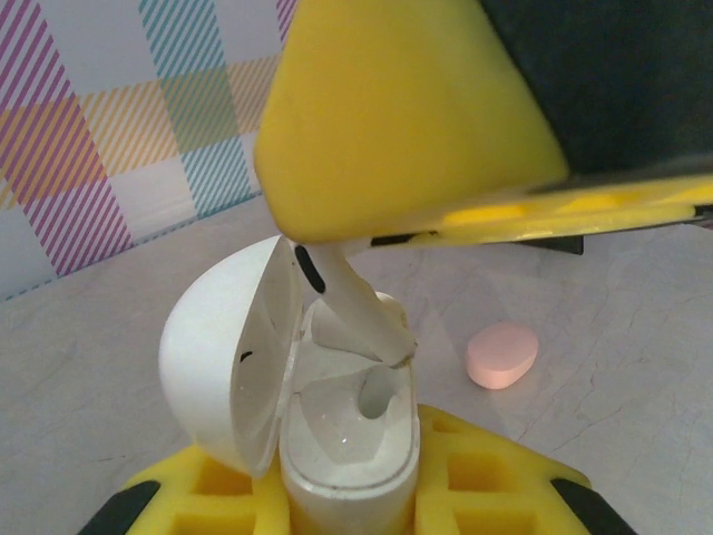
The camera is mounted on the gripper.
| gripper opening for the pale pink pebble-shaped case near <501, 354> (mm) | 44 |
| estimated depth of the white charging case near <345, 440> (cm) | 6.0 |
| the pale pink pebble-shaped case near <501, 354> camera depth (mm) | 318 |
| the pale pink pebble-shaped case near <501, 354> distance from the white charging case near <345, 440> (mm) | 283 |
